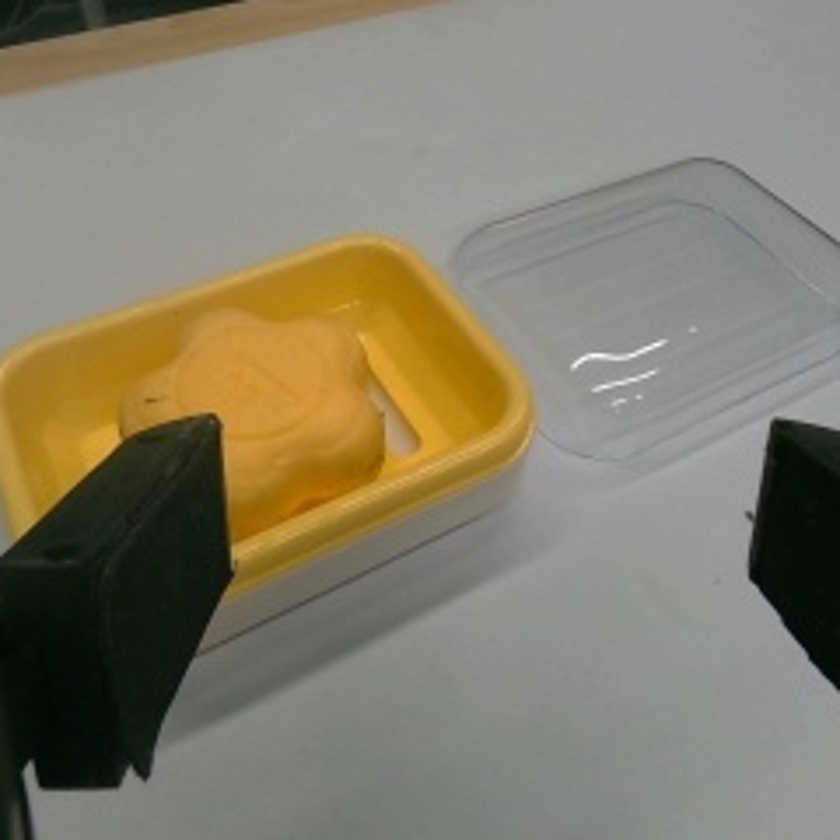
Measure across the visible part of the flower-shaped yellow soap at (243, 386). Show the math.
Physical size ≈ 5.9 cm
Edges: (185, 332), (351, 488)
Size in the image = √((351 - 185)² + (488 - 332)²) = 228 px
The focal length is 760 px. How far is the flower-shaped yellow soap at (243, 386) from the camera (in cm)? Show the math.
Depth = focal length × physical size / size in the image = 760 × 5.9 / 228 = 19.7 cm
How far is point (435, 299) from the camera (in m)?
0.222
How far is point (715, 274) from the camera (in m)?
0.286
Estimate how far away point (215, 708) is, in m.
0.181
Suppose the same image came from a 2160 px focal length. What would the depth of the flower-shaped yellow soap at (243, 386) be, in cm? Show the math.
Depth = focal length × physical size / size in the image = 2160 × 5.9 / 228 = 55.9 cm
